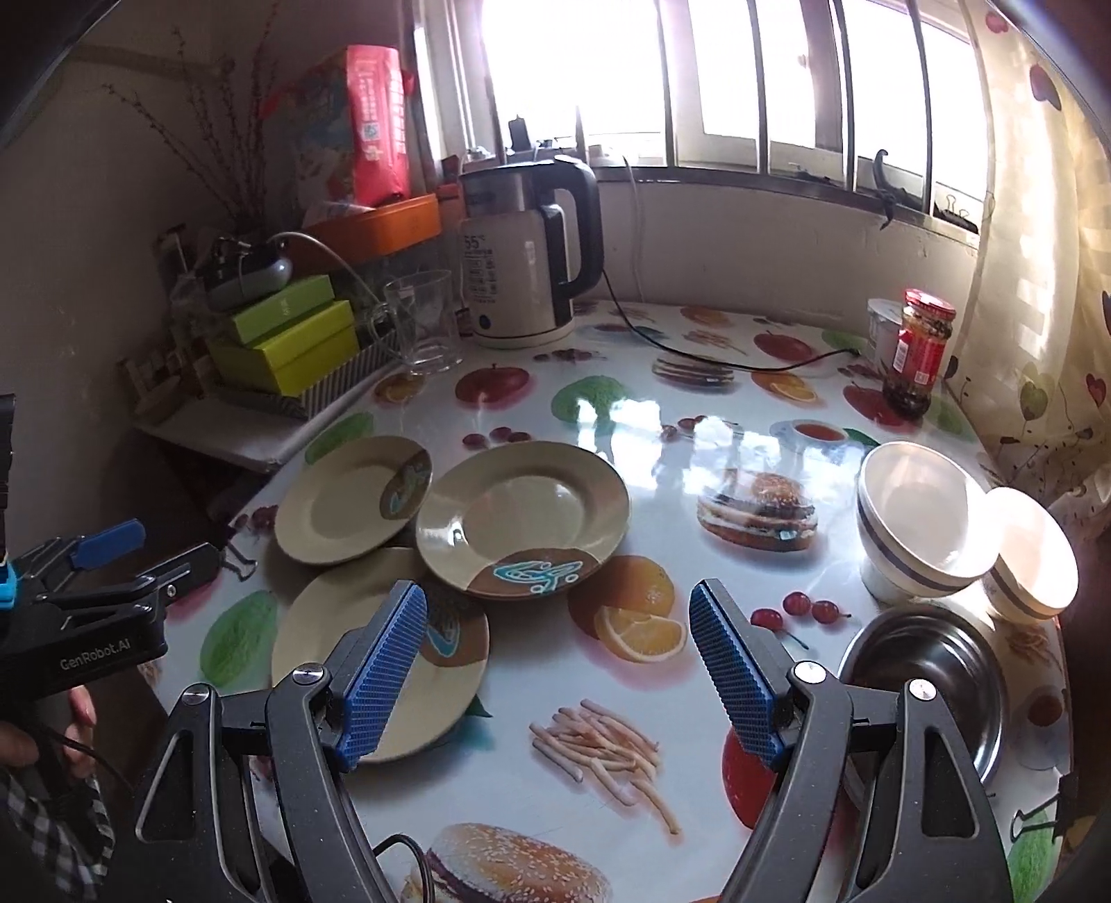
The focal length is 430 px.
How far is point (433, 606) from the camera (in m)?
0.249
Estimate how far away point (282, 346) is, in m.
0.440
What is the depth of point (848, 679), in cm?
14.8
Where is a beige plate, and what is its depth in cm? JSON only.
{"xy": [526, 519], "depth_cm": 29.6}
